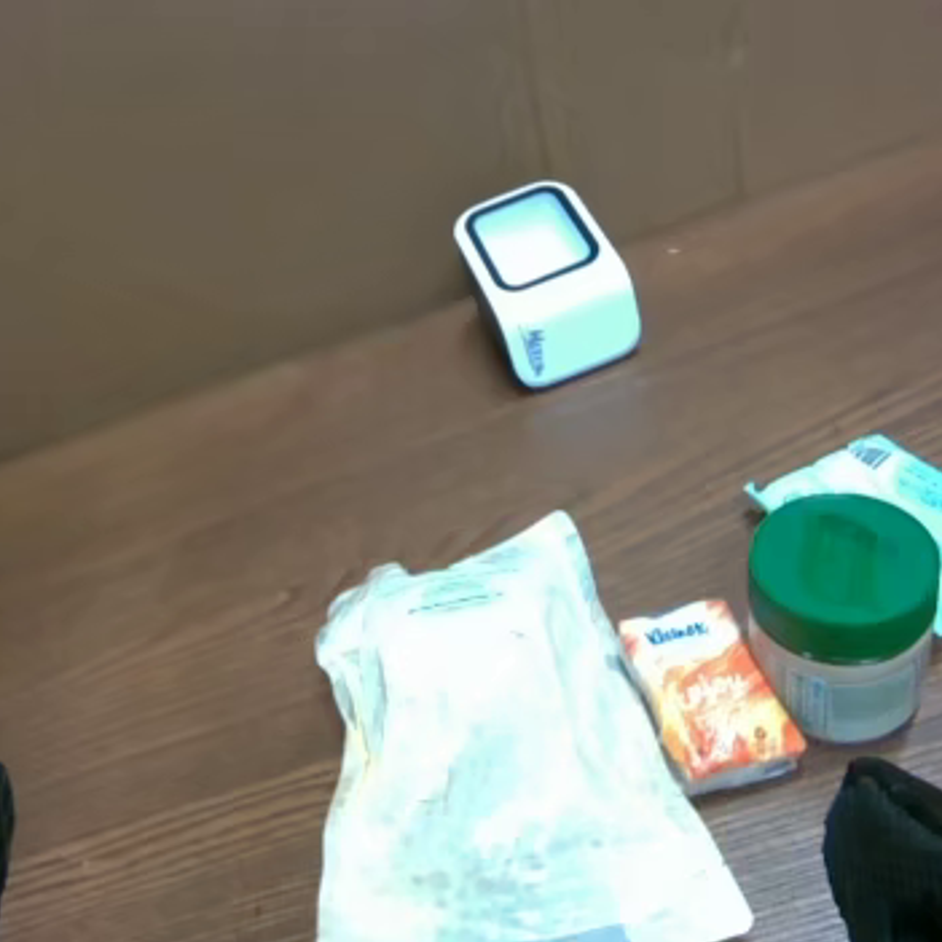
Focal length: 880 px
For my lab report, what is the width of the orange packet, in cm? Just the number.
4.7
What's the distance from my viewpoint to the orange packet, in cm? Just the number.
34.6
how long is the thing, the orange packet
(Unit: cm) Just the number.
7.7
